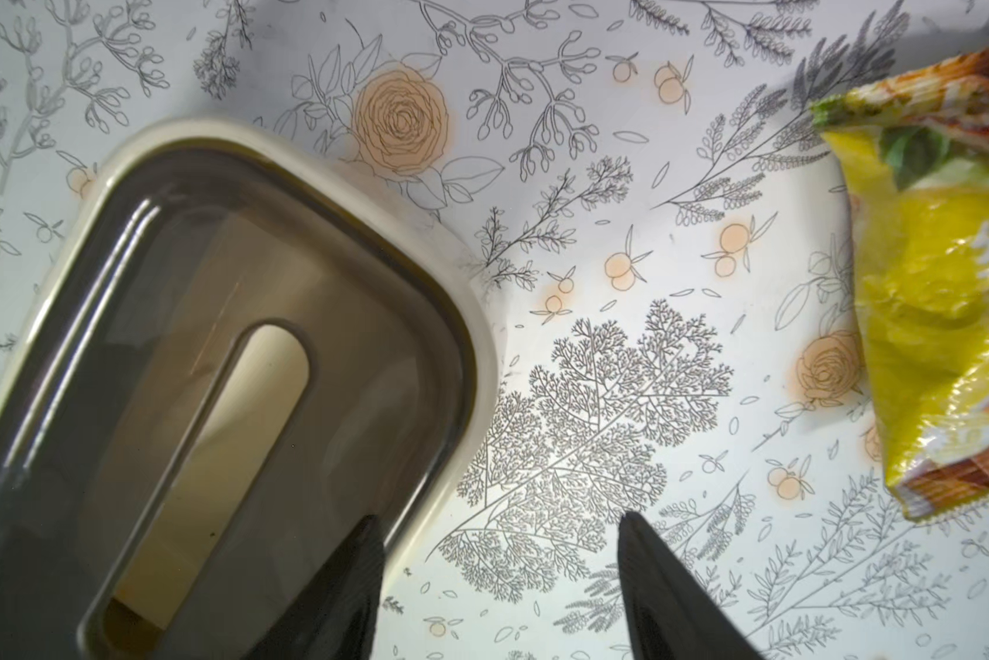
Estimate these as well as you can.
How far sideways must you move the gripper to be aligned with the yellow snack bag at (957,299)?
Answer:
Right: 144 millimeters
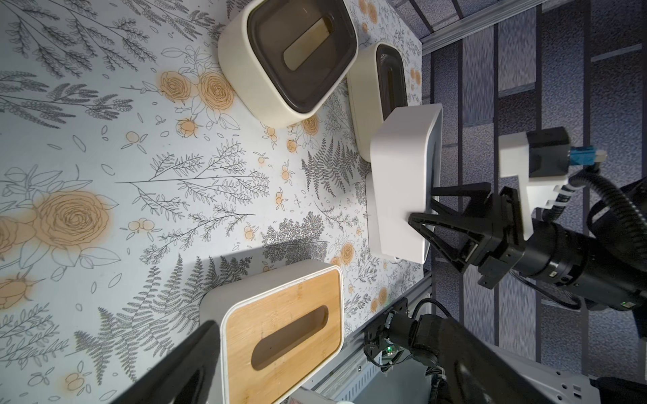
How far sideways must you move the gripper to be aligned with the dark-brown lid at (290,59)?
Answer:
Left: 41 millimeters
